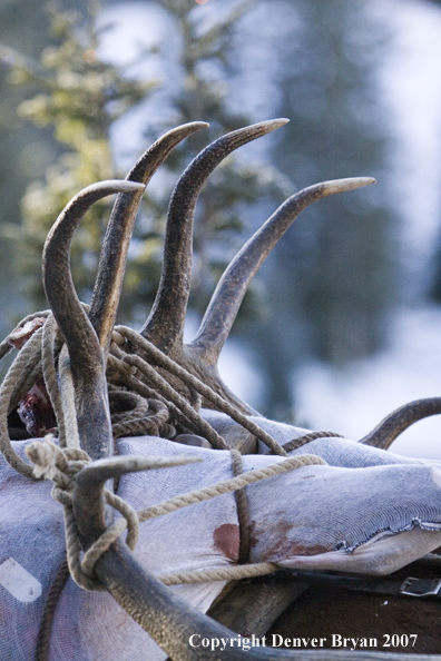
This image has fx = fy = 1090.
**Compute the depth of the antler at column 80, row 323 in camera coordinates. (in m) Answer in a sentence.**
From the lens, the antler at column 80, row 323 is about 1.53 meters away.

